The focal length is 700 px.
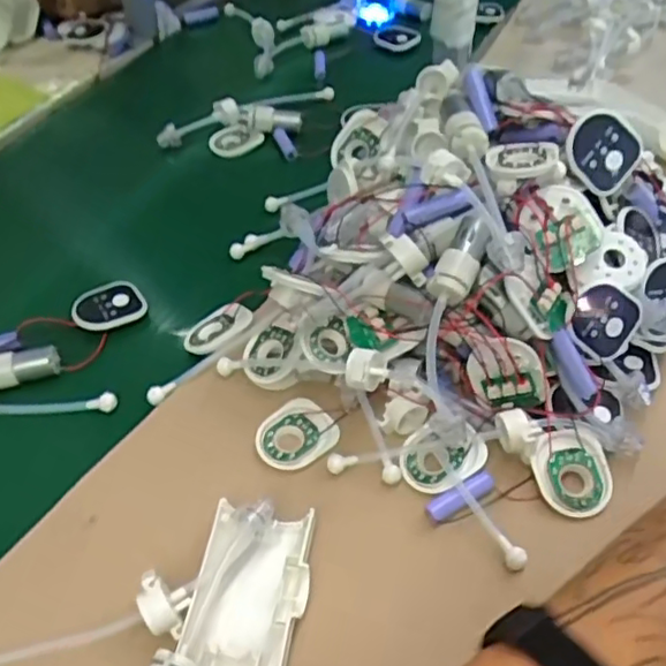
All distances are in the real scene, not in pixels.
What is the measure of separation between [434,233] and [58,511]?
0.308m

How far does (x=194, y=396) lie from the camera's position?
52.0 cm

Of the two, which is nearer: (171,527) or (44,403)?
(171,527)

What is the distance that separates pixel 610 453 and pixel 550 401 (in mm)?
52

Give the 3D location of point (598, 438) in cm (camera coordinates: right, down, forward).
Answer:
(17.9, 7.1, 47.2)

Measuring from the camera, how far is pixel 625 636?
0.276 metres

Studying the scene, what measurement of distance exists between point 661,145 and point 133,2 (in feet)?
2.314

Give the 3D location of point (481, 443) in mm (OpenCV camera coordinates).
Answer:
(100, 74, 473)

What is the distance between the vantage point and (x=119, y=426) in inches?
20.84

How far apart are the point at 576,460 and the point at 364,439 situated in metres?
0.146

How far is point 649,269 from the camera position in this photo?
49.8 cm

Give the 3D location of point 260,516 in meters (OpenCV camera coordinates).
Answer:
(-0.044, 0.113, 0.428)

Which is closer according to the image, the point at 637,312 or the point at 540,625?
the point at 540,625

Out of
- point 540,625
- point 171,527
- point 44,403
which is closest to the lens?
point 540,625

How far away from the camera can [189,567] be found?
1.491ft

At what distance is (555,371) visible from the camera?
484 millimetres

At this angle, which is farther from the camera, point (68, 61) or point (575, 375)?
point (68, 61)

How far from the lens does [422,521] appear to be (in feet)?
1.509

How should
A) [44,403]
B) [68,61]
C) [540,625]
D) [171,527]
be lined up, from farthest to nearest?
1. [68,61]
2. [44,403]
3. [171,527]
4. [540,625]

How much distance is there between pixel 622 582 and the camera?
293mm

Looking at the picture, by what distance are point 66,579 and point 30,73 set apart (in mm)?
684

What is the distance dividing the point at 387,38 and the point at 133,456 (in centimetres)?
70.2

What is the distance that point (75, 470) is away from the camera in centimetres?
51.9
